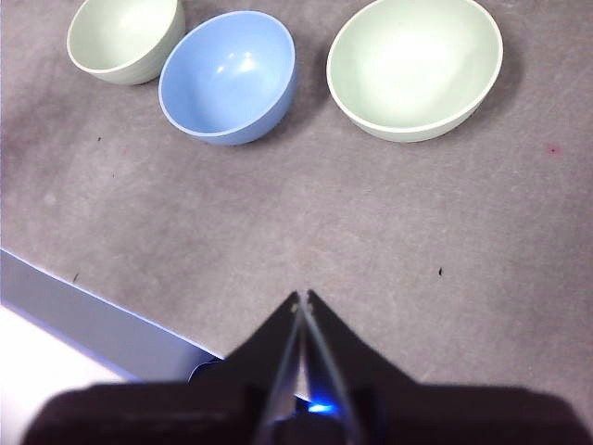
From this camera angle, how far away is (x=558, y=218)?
320 mm

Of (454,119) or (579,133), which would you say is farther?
(579,133)

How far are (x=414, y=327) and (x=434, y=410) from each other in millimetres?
282

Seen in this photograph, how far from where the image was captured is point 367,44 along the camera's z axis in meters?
0.382

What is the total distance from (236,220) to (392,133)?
0.164 m

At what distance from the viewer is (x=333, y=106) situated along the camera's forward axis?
1.345ft

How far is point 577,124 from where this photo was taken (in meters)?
0.338

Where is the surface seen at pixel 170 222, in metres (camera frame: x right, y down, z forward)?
(-0.133, 0.001, 0.414)

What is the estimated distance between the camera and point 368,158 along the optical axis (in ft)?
1.246

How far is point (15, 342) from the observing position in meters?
0.416

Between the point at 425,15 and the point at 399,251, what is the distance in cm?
20.9

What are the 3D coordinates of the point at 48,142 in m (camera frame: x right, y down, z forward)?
(-0.302, -0.093, 0.497)

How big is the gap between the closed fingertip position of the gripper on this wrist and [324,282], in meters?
0.221

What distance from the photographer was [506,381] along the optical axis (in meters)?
0.294

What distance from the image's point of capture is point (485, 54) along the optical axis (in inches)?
13.18

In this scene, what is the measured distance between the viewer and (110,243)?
1.392ft

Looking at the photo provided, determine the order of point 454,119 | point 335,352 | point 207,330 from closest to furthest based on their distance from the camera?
1. point 335,352
2. point 454,119
3. point 207,330

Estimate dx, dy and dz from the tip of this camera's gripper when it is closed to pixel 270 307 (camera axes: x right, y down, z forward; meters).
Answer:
(-0.029, 0.048, 0.225)

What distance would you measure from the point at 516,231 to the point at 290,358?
0.280 metres

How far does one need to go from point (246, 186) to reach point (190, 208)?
60mm

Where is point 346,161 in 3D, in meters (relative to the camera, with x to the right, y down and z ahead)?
(0.040, -0.055, 0.385)

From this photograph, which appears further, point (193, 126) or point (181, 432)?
point (193, 126)

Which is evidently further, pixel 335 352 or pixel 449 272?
pixel 449 272

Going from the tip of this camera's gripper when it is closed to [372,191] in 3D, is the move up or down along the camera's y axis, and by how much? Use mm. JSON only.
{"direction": "up", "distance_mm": 52}

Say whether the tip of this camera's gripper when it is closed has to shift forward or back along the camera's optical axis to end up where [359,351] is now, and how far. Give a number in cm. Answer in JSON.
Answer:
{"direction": "back", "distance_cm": 4.1}

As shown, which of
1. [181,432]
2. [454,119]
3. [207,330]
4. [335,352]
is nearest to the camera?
[181,432]

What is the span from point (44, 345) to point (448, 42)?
472mm
